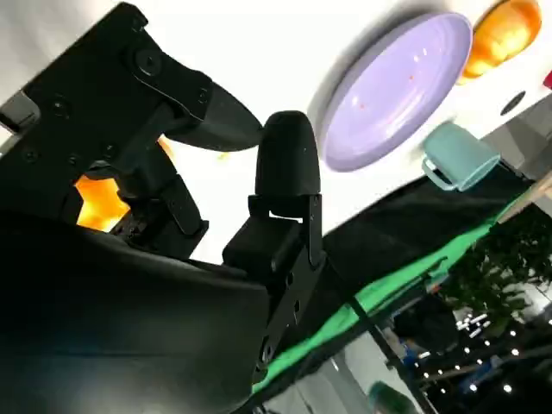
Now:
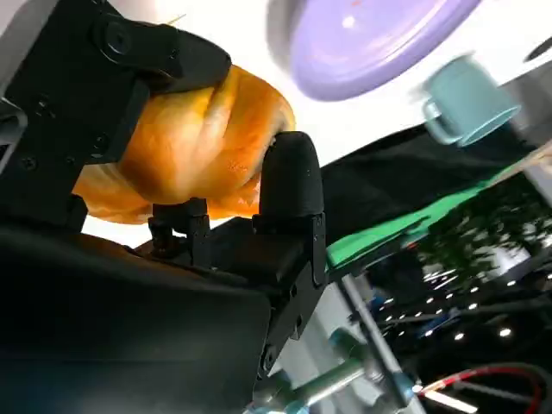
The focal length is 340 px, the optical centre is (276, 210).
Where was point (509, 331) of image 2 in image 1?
out of view
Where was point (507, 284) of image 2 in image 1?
[548, 323]
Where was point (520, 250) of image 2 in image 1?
[549, 285]
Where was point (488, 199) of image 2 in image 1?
[505, 235]
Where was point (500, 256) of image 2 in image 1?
[530, 293]
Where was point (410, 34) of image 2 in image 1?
[402, 116]
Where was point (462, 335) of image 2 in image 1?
[510, 386]
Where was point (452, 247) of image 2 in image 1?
[478, 289]
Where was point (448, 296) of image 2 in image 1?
[486, 343]
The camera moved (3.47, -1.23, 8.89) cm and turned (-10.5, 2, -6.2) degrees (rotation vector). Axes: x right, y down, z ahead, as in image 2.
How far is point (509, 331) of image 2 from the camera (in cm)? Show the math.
In image 1: out of view, so can't triangulate
Depth ≈ 386.9 cm
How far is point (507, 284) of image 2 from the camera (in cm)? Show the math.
In image 1: (548, 323)
Lens distortion: small
Without the rotation = (548, 323) rotated by (10.5, -2, 6.2) degrees = (507, 281)
Parallax in y = 281 - 284 = -3 px, too small to triangulate
Depth ≈ 392.5 cm
